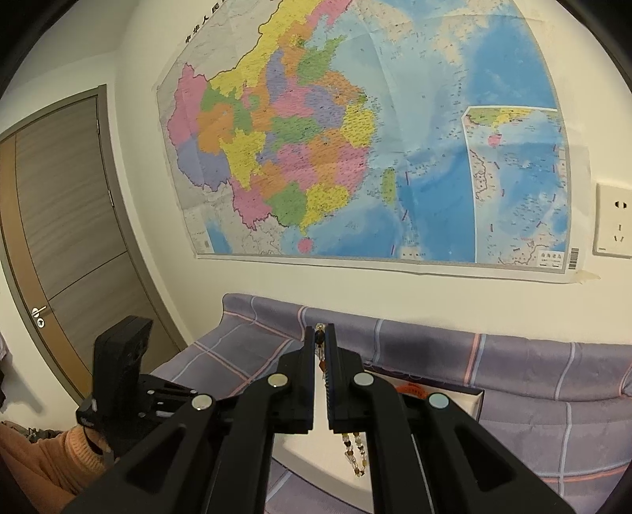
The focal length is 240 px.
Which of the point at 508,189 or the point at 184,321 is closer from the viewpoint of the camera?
the point at 508,189

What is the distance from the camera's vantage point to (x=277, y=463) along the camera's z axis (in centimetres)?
24.1

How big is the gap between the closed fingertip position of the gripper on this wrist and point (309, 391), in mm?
54

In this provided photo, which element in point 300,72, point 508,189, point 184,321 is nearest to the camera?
point 508,189

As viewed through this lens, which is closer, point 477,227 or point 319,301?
point 477,227

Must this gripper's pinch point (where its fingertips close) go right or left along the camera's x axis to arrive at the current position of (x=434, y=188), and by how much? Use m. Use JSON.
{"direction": "right", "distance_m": 0.139}

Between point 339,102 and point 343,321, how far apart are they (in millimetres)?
359

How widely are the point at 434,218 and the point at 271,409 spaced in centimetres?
28.3

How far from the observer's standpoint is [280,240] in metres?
0.46

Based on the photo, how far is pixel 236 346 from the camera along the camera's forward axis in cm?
48.9

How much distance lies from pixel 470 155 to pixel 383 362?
349 mm

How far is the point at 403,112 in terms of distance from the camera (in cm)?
22.7

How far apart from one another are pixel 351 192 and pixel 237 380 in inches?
14.59

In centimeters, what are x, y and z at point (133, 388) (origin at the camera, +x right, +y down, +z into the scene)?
(-17.0, 10.6, 15.7)

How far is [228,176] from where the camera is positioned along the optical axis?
465 mm

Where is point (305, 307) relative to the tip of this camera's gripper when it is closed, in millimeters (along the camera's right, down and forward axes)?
(-26, 33, 368)

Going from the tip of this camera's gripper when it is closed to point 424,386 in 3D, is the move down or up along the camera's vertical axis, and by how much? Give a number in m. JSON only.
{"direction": "down", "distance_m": 0.114}

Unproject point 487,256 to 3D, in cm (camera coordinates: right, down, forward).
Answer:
(21.3, -2.3, 24.7)

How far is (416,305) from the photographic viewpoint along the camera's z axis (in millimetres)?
348

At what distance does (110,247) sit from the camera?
3.317 feet

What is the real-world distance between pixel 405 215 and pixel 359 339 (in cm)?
23.3

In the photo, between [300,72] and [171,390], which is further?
[300,72]

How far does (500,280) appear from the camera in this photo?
25.0 cm

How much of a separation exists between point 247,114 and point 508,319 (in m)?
0.54

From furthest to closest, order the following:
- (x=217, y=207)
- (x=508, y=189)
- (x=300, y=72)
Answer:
1. (x=217, y=207)
2. (x=300, y=72)
3. (x=508, y=189)

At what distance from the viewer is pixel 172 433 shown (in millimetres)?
48

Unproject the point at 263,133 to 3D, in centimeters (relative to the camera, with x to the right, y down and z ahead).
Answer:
(-9.2, -24.0, 35.7)
